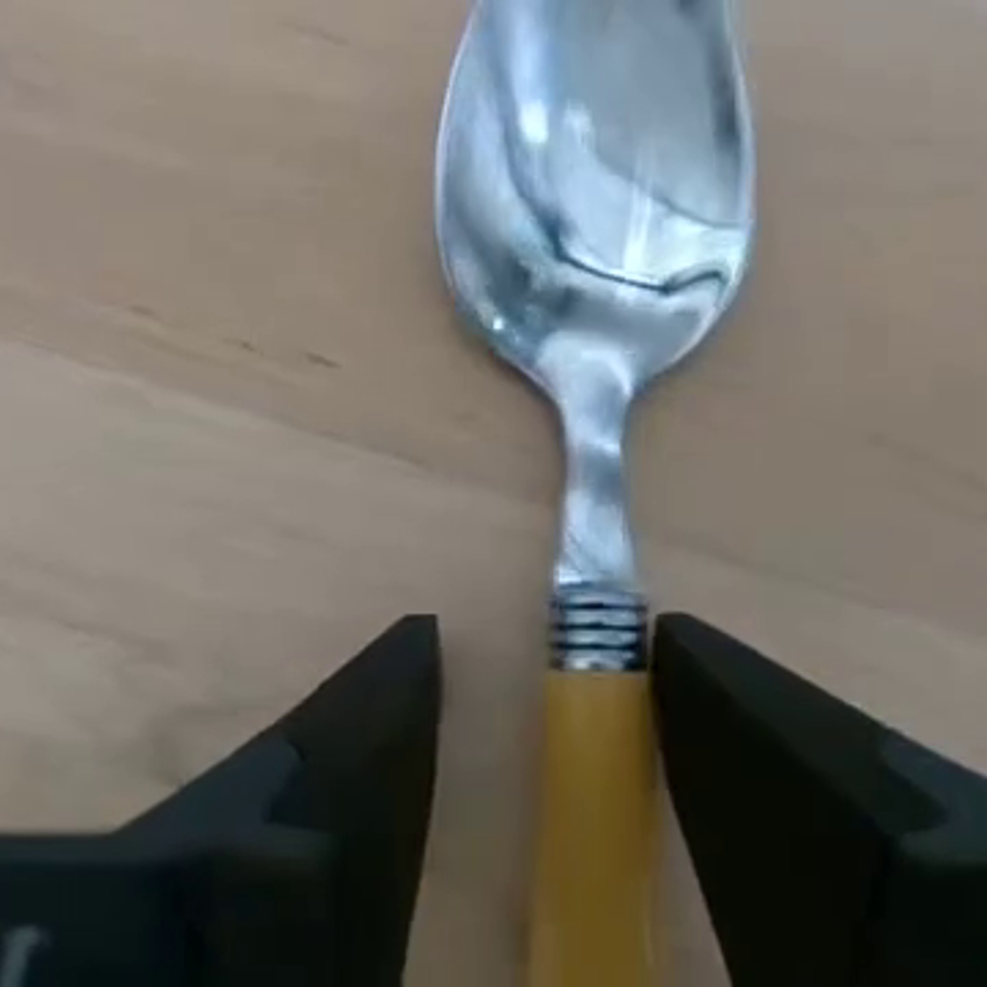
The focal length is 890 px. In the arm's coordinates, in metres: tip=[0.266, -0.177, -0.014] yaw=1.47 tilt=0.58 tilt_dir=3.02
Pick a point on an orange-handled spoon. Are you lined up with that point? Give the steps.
Orange-handled spoon: at (593, 412)
Going straight down, the gripper lands at: (538, 648)
Offset right in the picture ~ 0.007 m
Offset up in the picture ~ 0.028 m
Picture right, in the arm's axes = (cos(yaw), sin(yaw)) = (cos(1.47), sin(1.47)) = (0.101, 0.995)
Picture up, in the arm's axes = (-sin(yaw), cos(yaw)) = (-0.995, 0.101)
Move = offset right * picture right + offset up * picture up = 0.007 * (0.101, 0.995) + 0.028 * (-0.995, 0.101) = (-0.027, 0.010) m
New position = tip + move = (0.266, -0.177) + (-0.027, 0.010) = (0.239, -0.167) m
Distance to move = sqrt((-0.027)**2 + 0.010**2) = 0.029 m
Lined up (within 0.02 m)? 0.029 >= 0.02, so no
